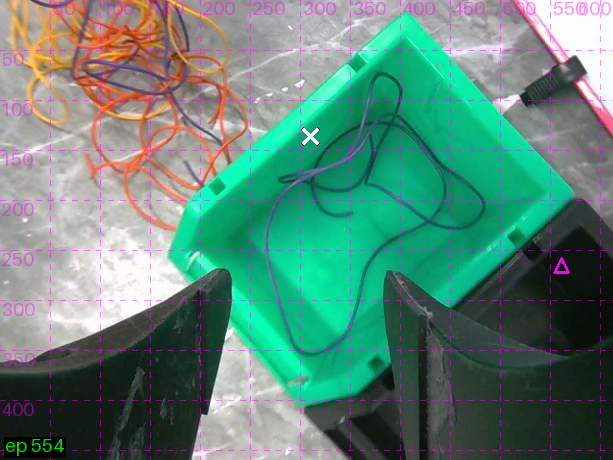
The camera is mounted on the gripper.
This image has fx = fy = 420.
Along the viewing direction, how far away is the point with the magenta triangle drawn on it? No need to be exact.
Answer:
About 24 cm
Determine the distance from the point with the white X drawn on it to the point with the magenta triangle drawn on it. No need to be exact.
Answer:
About 16 cm
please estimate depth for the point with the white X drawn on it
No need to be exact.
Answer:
About 22 cm
